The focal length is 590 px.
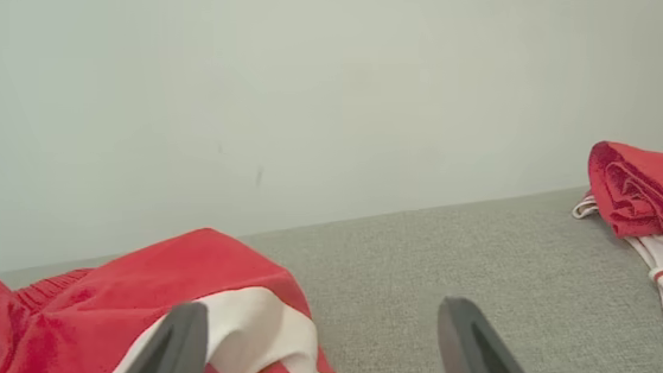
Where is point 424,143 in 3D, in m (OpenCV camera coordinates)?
(0.097, -0.044, 0.623)

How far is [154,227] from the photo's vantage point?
66.5 centimetres

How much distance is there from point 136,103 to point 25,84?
115 millimetres

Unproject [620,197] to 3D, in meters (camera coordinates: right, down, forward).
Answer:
(0.180, 0.007, 0.362)

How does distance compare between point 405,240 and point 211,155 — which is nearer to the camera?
point 405,240

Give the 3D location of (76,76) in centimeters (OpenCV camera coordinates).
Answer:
(-25.7, -10.8, 62.2)

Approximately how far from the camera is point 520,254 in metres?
0.355

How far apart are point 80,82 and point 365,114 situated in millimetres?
292

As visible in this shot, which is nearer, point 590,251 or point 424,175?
point 590,251

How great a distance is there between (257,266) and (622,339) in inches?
6.83

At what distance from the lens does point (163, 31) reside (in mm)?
605

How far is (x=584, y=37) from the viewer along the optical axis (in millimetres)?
584

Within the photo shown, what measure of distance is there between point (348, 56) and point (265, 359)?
1.457ft

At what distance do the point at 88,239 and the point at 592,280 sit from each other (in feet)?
1.825

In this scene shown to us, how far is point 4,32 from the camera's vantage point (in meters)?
0.613

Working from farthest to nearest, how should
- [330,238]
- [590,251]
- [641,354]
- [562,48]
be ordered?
[562,48] > [330,238] > [590,251] > [641,354]

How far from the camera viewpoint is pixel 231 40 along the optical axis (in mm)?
604

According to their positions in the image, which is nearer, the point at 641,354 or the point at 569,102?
the point at 641,354

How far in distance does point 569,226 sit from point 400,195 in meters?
0.266

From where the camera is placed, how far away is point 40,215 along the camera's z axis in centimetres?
67.0

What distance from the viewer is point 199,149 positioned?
63.7cm

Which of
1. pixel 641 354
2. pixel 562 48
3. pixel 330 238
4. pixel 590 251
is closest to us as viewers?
pixel 641 354

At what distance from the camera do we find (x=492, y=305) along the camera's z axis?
30.4 centimetres
